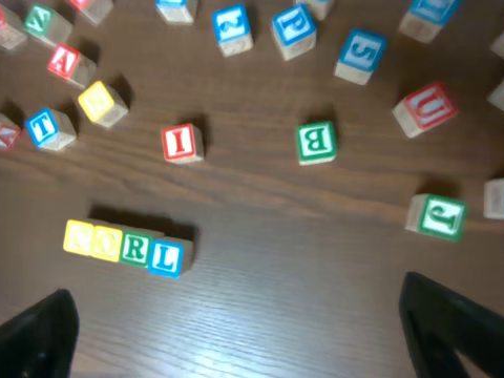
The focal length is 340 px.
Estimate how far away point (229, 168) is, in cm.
32.9
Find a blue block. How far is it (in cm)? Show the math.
Position in the image: (229, 17)
Opposite edges: (214, 27), (247, 19)
Size in the image = √((247 - 214)² + (27 - 19)²) = 34 px
Real size ≈ 3.0 cm
Distance = focal length × real size / size in the image = 340 × 3.0 / 34 = 30.0 cm
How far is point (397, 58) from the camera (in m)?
0.302
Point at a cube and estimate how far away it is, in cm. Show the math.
Position in the image: (437, 213)
Opposite edges: (432, 235), (441, 196)
Size in the image = √((441 - 432)² + (235 - 196)²) = 40 px
Real size ≈ 3.1 cm
Distance = focal length × real size / size in the image = 340 × 3.1 / 40 = 26.4 cm
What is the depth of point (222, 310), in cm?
32.4
